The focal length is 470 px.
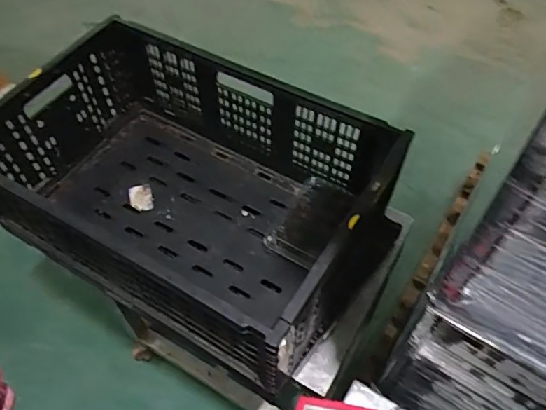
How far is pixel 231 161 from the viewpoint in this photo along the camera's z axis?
3.190 ft

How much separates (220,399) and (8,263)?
0.841 m

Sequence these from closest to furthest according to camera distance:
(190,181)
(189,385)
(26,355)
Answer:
(190,181) < (189,385) < (26,355)

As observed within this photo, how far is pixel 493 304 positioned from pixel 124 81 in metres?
0.859

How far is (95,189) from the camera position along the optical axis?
3.023ft

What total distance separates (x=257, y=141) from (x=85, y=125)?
1.164 feet

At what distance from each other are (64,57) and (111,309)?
31.14 inches

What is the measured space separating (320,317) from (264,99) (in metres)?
0.376

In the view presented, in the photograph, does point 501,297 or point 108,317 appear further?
point 108,317

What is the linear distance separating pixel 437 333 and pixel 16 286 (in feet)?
4.653

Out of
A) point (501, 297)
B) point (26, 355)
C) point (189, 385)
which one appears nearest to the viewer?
point (501, 297)

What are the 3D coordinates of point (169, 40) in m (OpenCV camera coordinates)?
(-0.188, -0.299, 0.867)

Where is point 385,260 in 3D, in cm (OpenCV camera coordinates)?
(20.6, 10.2, 87.2)

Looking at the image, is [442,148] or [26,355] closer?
[26,355]

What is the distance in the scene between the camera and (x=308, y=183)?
882 millimetres

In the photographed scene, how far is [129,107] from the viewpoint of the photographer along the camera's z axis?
103.6 centimetres

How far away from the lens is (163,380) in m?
1.280

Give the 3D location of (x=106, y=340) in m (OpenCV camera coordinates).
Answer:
(-0.493, 0.400, 1.371)

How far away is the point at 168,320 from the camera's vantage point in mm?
714

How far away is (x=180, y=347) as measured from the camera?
3.981ft

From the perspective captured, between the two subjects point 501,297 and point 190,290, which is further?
point 190,290

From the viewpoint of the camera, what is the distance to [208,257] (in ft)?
2.760

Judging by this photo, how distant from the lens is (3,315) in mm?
1439
